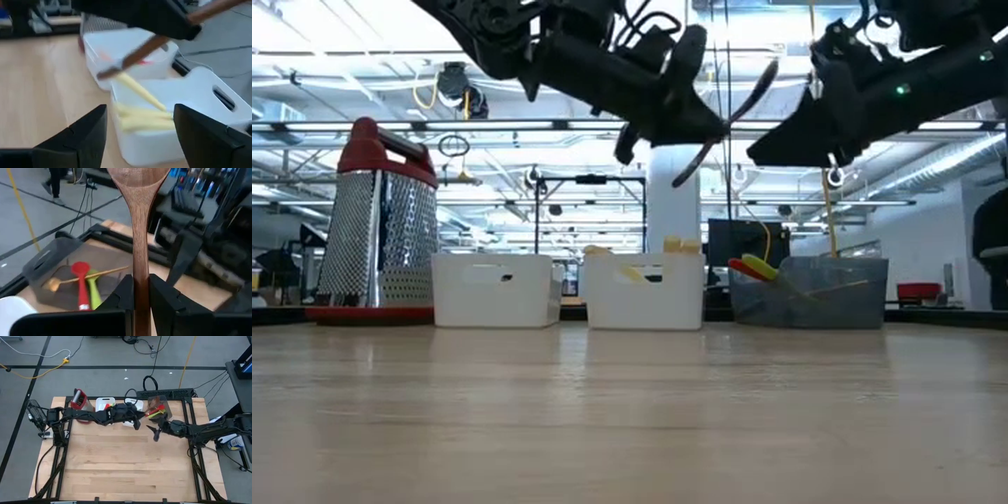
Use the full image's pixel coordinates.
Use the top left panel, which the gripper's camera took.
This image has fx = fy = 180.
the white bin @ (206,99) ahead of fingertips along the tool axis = 8.5 inches
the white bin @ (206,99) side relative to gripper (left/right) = right
